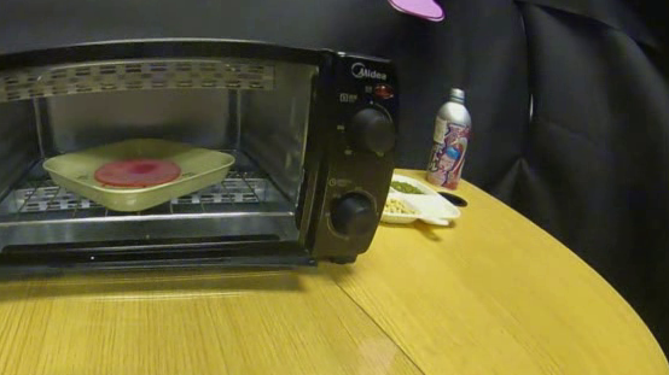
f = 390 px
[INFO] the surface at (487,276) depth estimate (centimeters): 38.7
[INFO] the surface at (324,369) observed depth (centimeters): 21.0
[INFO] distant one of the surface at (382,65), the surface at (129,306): surface at (382,65)
